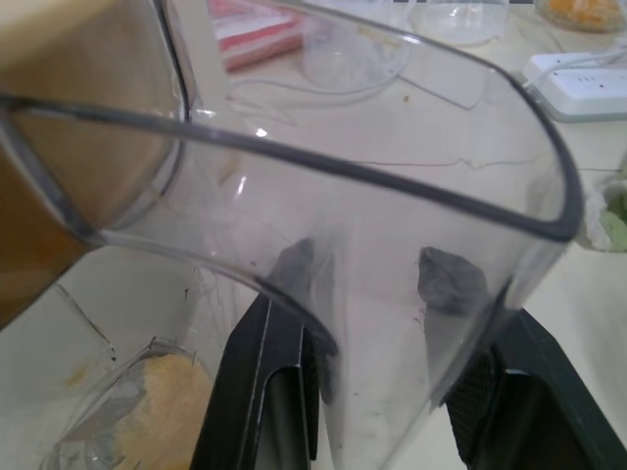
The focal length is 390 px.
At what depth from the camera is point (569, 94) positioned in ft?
1.09

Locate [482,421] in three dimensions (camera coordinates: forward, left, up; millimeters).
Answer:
(66, -30, -32)

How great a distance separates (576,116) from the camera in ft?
1.11

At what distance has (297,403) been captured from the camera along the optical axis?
6.4 centimetres

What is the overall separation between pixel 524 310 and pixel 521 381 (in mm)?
16

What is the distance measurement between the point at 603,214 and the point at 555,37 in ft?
1.16

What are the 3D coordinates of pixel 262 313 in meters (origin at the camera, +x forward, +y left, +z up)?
(0.070, 0.009, -0.014)

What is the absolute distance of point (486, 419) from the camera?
0.07m

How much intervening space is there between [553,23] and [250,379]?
624 millimetres

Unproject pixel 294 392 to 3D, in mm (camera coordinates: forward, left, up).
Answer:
(63, 2, -26)

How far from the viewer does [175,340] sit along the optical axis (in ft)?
0.52

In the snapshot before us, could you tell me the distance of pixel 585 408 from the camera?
5.7cm

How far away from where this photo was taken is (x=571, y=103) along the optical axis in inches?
13.08

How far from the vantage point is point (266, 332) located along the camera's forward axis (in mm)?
67

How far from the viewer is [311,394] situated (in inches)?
2.60

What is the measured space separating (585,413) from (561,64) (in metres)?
0.41
